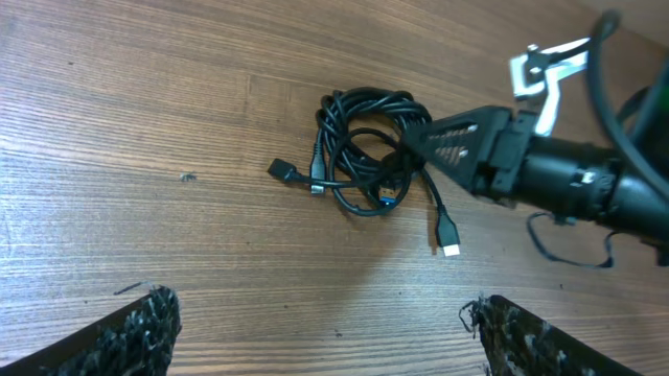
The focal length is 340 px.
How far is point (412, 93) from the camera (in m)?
0.377
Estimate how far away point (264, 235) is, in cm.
27.8
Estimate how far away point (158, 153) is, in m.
0.257
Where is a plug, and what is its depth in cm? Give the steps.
Location: (446, 230)
Edge pixels: (441, 206), (451, 255)
Apparent size = √((451 - 441)² + (255 - 206)²) = 50 px
Real size ≈ 5.2 cm
Depth = focal length × real size / apparent size = 340 × 5.2 / 50 = 35.4 cm
